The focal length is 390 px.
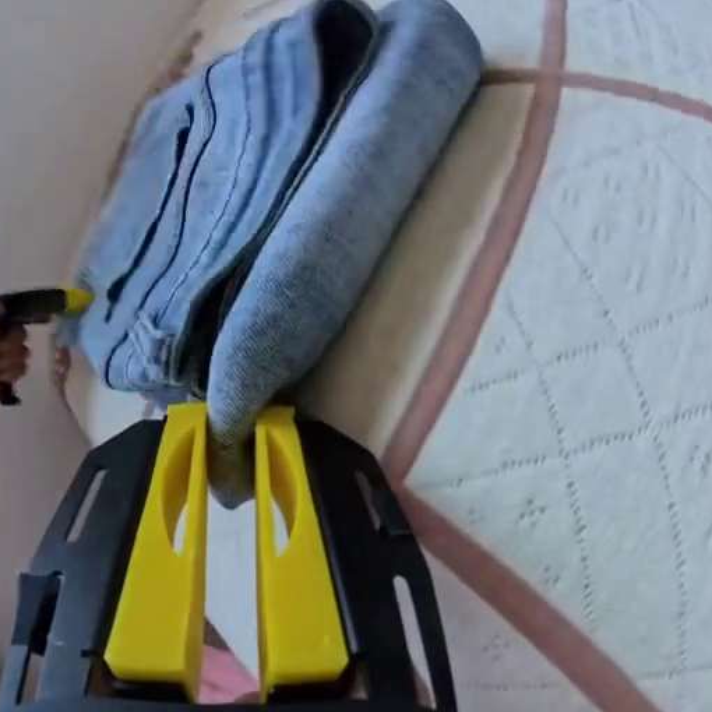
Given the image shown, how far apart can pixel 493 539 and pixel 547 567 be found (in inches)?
0.74

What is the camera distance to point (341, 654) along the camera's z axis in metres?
0.054

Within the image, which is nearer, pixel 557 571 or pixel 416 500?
pixel 557 571

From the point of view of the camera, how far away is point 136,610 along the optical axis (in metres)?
0.049

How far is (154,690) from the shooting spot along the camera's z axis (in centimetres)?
4.1

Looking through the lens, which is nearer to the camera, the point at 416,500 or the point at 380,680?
the point at 380,680

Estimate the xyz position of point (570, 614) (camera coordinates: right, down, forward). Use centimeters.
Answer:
(6.8, 6.7, 9.1)

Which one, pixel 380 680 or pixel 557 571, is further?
pixel 557 571

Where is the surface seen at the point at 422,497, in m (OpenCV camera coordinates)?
(0.023, 0.044, 0.123)

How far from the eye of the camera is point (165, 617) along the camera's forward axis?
0.050m

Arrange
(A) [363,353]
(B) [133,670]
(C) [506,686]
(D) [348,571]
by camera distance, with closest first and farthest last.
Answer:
(B) [133,670] → (D) [348,571] → (C) [506,686] → (A) [363,353]

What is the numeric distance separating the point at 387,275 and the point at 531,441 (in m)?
0.077

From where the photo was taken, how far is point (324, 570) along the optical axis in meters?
0.068

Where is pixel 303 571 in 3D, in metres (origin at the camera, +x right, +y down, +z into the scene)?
(-0.009, 0.041, 0.067)

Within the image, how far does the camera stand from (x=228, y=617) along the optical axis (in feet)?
0.518

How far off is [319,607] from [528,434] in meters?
0.078

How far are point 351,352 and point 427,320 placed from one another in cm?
3.3

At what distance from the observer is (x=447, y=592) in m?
0.110

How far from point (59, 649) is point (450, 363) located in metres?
0.128

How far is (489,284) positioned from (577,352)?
35 millimetres

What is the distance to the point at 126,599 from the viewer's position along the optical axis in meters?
0.050

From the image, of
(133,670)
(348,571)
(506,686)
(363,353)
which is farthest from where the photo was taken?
(363,353)

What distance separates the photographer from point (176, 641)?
0.047 meters
